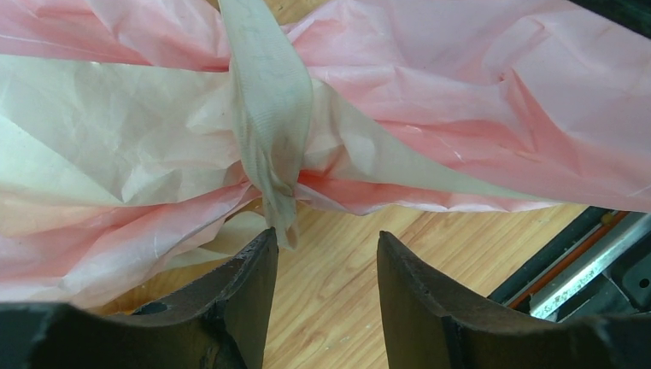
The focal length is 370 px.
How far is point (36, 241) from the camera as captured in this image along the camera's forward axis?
0.137 meters

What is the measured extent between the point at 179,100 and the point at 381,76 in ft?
0.244

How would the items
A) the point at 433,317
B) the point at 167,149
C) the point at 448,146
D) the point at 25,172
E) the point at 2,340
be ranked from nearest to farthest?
the point at 2,340 < the point at 433,317 < the point at 25,172 < the point at 167,149 < the point at 448,146

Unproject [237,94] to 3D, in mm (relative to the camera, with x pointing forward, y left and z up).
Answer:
(120, 28, 29)

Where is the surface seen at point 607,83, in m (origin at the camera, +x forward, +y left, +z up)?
(0.136, -0.105, 0.038)

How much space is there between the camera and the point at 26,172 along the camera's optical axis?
10.7 centimetres

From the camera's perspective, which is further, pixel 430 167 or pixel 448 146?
pixel 448 146

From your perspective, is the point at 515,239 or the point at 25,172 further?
the point at 515,239

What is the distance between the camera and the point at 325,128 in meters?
0.126

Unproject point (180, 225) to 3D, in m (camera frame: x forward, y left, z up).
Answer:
(0.133, 0.052, -0.015)

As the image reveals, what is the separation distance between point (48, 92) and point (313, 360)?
19.4cm

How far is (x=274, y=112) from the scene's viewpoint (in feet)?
0.391

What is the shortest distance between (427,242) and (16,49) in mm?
197

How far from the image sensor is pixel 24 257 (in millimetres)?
135

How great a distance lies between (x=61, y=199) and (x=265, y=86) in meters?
0.073

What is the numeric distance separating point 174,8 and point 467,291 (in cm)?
13.2

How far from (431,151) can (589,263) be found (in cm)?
14.5

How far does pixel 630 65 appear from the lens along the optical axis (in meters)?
0.135

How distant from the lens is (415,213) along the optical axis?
0.676 feet

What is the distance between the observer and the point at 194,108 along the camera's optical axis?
12.7 cm

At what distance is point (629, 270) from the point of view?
0.214 meters

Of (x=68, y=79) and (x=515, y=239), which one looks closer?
(x=68, y=79)

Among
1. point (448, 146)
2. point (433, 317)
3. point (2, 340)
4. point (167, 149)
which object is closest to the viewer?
point (2, 340)
